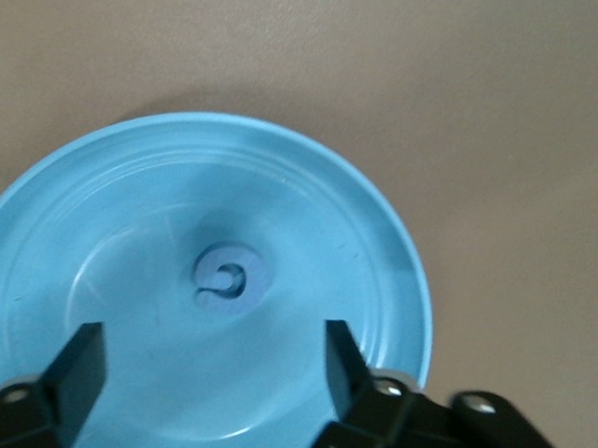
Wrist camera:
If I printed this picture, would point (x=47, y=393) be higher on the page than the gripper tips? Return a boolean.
False.
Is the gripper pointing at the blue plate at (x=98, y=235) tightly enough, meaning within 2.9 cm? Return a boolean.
False
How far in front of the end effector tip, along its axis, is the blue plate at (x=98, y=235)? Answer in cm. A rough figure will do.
Approx. 3 cm.
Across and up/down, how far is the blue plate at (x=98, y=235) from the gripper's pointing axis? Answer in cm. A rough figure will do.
5 cm to the left, 3 cm up.
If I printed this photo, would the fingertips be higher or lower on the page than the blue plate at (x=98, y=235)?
Lower.
